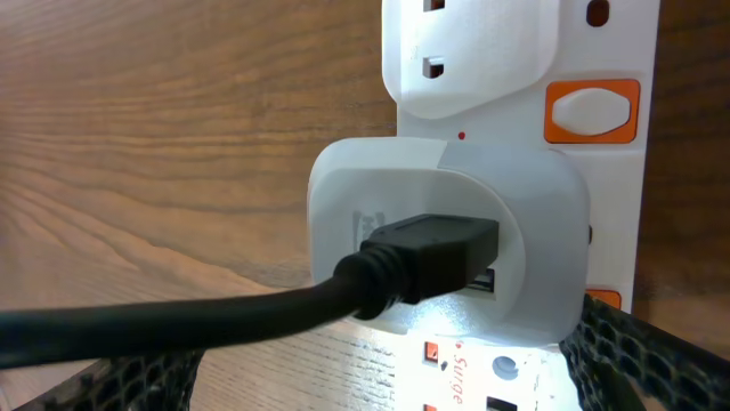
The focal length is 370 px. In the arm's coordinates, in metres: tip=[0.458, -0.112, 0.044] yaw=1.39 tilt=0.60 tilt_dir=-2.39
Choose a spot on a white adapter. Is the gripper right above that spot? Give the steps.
White adapter: at (444, 195)
Where the gripper would land: (431, 282)
Error right in the image ~ 0.021 m
Error up in the image ~ 0.038 m
Image right, in the arm's axes = (cos(yaw), sin(yaw)) = (cos(1.39), sin(1.39)) = (0.180, 0.984)
Image up, in the arm's axes = (-sin(yaw), cos(yaw)) = (-0.984, 0.180)
Move = error right * image right + error up * image up = 0.021 * (0.180, 0.984) + 0.038 * (-0.984, 0.180) = (-0.034, 0.028) m
Target = tip + move = (0.458, -0.112) + (-0.034, 0.028) = (0.424, -0.084) m
Length of the move = sqrt((-0.034)**2 + 0.028**2) = 0.044 m
Lined up (within 0.02 m)? 0.044 >= 0.02, so no
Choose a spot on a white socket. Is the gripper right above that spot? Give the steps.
White socket: at (514, 46)
Where the gripper would land: (431, 282)
Error right in the image ~ 0.031 m
Error up in the image ~ 0.075 m
Image right, in the arm's axes = (cos(yaw), sin(yaw)) = (cos(1.39), sin(1.39)) = (0.180, 0.984)
Image up, in the arm's axes = (-sin(yaw), cos(yaw)) = (-0.984, 0.180)
Move = error right * image right + error up * image up = 0.031 * (0.180, 0.984) + 0.075 * (-0.984, 0.180) = (-0.068, 0.044) m
Target = tip + move = (0.458, -0.112) + (-0.068, 0.044) = (0.390, -0.068) m
Length of the move = sqrt((-0.068)**2 + 0.044**2) = 0.081 m
Lined up (within 0.02 m)? 0.081 >= 0.02, so no
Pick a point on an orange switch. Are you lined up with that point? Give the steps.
Orange switch: at (591, 111)
Where the gripper would land: (431, 282)
Error right in the image ~ 0.048 m
Error up in the image ~ 0.059 m
Image right, in the arm's axes = (cos(yaw), sin(yaw)) = (cos(1.39), sin(1.39)) = (0.180, 0.984)
Image up, in the arm's axes = (-sin(yaw), cos(yaw)) = (-0.984, 0.180)
Move = error right * image right + error up * image up = 0.048 * (0.180, 0.984) + 0.059 * (-0.984, 0.180) = (-0.049, 0.058) m
Target = tip + move = (0.458, -0.112) + (-0.049, 0.058) = (0.409, -0.054) m
Length of the move = sqrt((-0.049)**2 + 0.058**2) = 0.076 m
Lined up (within 0.02 m)? 0.076 >= 0.02, so no
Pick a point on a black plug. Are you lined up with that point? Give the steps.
Black plug: at (439, 251)
Where the gripper would land: (431, 282)
Error right in the image ~ 0.029 m
Error up in the image ~ 0.032 m
Image right, in the arm's axes = (cos(yaw), sin(yaw)) = (cos(1.39), sin(1.39)) = (0.180, 0.984)
Image up, in the arm's axes = (-sin(yaw), cos(yaw)) = (-0.984, 0.180)
Move = error right * image right + error up * image up = 0.029 * (0.180, 0.984) + 0.032 * (-0.984, 0.180) = (-0.026, 0.034) m
Target = tip + move = (0.458, -0.112) + (-0.026, 0.034) = (0.432, -0.078) m
Length of the move = sqrt((-0.026)**2 + 0.034**2) = 0.043 m
Lined up (within 0.02 m)? 0.043 >= 0.02, so no
